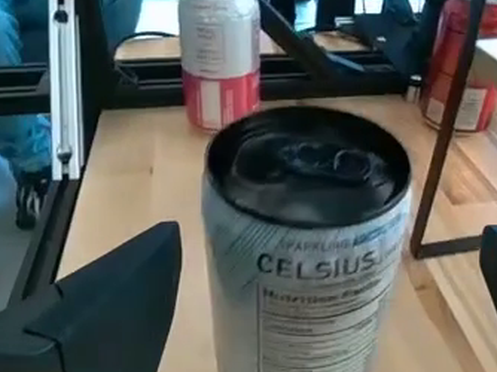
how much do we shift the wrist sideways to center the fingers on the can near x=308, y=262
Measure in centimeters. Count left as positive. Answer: 0.8
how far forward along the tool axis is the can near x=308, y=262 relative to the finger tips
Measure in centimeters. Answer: 0.7
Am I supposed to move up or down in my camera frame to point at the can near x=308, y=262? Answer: down
